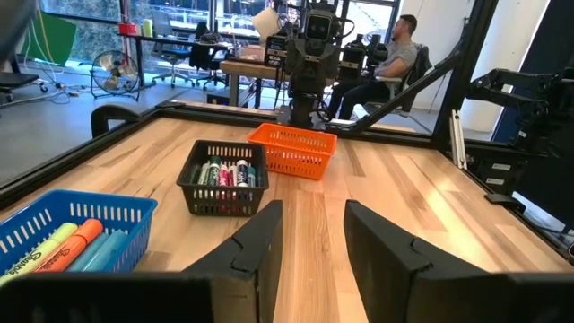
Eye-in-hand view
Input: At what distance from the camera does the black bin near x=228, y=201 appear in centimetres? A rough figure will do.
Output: Around 37 cm.
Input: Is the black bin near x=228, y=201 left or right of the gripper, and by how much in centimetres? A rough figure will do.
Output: Left 9 cm.
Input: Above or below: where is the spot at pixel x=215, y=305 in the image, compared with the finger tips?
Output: Below.
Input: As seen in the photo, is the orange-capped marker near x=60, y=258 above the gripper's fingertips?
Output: No.
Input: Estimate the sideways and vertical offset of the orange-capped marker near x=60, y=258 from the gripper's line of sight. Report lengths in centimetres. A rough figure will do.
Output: Left 21 cm, down 10 cm.
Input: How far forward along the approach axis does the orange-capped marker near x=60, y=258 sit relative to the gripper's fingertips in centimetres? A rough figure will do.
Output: Around 11 cm.
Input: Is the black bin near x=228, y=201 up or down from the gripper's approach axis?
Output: Down.
